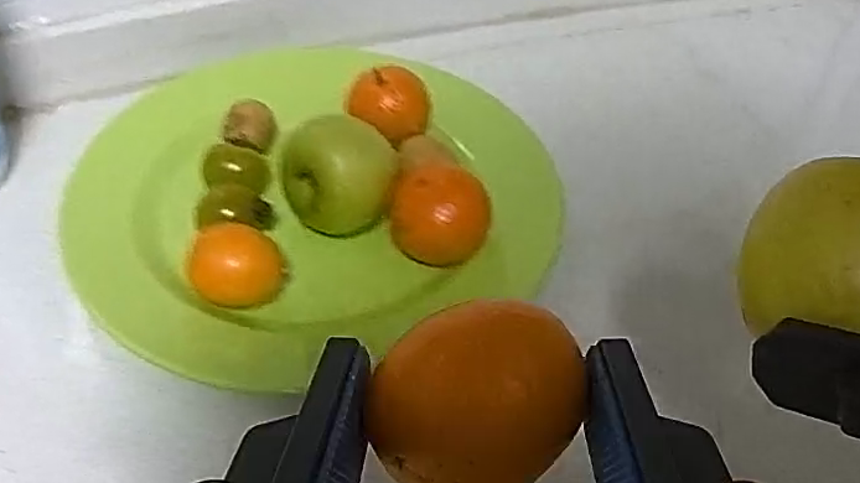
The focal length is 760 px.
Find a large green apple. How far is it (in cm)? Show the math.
Location: (336, 166)
Edge pixels: (314, 231), (355, 118)
Span in the image = √((355 − 314)² + (231 − 118)²) = 120 px
Physical span ≈ 4.9 cm
Depth = focal length × physical span ÷ span in the image = 760 × 4.9 ÷ 120 = 31.0 cm
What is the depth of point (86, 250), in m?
0.28
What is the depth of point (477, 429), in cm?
10.1
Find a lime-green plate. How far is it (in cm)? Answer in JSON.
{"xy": [136, 182], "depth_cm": 32.3}
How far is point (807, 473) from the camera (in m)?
0.25
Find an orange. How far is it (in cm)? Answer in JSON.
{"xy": [481, 395], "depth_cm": 10.2}
